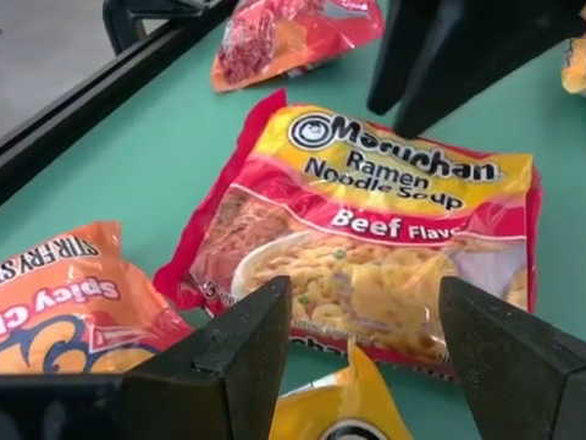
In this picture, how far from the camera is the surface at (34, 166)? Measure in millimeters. About 229 millimeters
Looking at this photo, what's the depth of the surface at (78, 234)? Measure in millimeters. About 172 millimeters
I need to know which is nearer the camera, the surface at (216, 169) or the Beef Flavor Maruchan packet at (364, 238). The Beef Flavor Maruchan packet at (364, 238)
